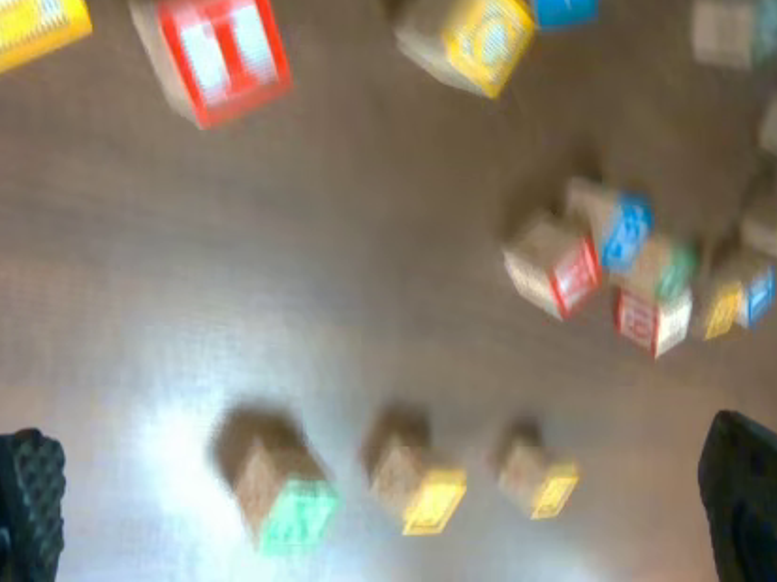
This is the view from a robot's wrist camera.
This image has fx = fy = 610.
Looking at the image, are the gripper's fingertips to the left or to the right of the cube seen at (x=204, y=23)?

right

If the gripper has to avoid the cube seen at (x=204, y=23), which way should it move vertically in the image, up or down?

down

